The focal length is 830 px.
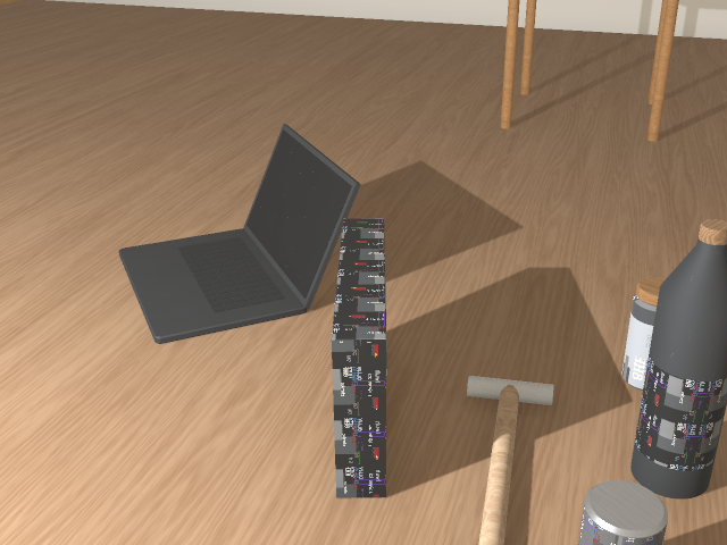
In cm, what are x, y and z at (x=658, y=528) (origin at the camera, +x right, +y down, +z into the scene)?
(25.8, 22.5, 72.0)

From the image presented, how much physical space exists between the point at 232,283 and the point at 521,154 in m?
0.919

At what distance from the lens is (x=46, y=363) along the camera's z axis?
118.2 centimetres

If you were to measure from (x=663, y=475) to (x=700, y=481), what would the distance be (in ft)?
0.137

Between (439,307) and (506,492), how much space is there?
1.512ft

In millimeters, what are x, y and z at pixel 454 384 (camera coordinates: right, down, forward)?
(123, 151, 1119)

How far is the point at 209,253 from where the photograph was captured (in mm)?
1474

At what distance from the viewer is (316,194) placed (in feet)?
4.421

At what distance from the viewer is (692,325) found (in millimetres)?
818

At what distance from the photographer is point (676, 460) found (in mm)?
887

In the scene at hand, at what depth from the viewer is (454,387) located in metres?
1.112

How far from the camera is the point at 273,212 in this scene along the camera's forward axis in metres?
1.477

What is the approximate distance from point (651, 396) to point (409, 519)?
0.291m

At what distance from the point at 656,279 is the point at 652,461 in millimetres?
269

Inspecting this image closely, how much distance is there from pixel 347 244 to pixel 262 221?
19.60 inches

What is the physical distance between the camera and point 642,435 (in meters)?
0.913

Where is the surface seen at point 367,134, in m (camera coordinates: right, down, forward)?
(0.010, -0.357, 2.158)

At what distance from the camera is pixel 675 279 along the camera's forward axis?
83.4 cm
